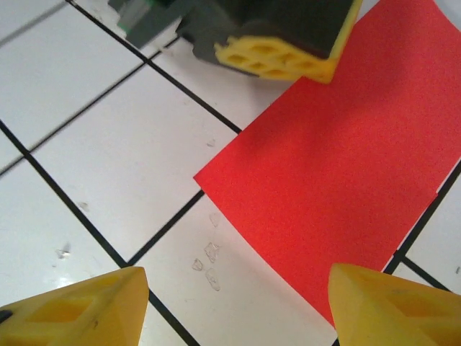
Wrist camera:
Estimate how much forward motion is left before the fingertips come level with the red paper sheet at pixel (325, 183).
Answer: Roughly 7.0 centimetres ahead of the tips.
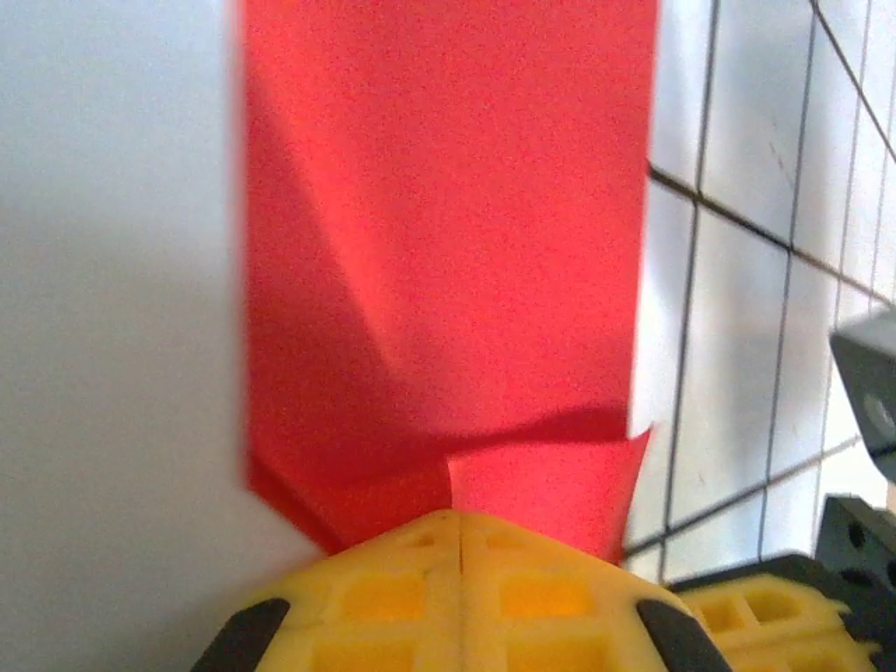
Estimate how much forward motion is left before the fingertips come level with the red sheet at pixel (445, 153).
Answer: Roughly 2.5 centimetres ahead of the tips.
